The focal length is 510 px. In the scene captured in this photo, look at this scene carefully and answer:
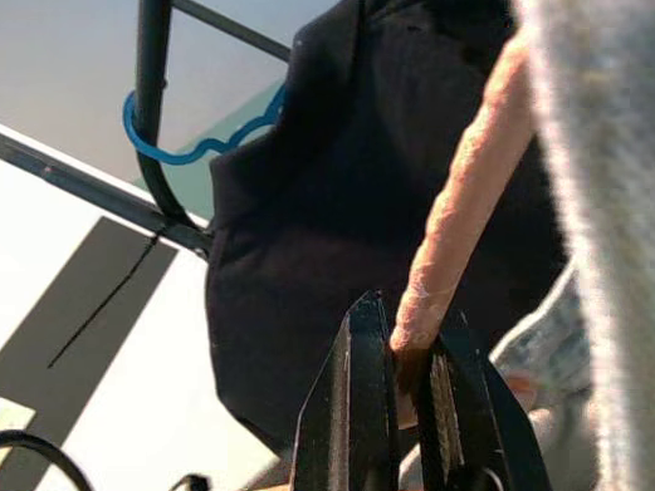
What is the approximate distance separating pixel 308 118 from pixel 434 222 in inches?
9.49

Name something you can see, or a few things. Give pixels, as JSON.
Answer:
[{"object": "pink hanger", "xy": [462, 219]}]

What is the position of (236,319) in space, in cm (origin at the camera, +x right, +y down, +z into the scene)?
(-6.3, 5.2, 36.2)

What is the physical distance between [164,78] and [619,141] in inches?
12.17

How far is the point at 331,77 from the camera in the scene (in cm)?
29.7

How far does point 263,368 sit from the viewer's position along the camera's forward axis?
1.196 ft

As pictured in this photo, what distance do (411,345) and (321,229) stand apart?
0.253 m

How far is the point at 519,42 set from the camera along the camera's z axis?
0.211ft

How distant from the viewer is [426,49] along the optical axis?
0.290 m

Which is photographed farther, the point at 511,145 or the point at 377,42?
the point at 377,42

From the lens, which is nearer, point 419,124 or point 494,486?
point 494,486

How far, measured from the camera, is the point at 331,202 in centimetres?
32.5

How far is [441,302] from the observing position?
7.8 centimetres

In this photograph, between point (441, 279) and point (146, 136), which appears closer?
point (441, 279)

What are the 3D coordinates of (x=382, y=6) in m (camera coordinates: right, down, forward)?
(0.032, -0.138, 0.291)

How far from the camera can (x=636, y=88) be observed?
2.63 inches

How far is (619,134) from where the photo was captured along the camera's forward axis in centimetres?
6.6

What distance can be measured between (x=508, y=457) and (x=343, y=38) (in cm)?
27.3
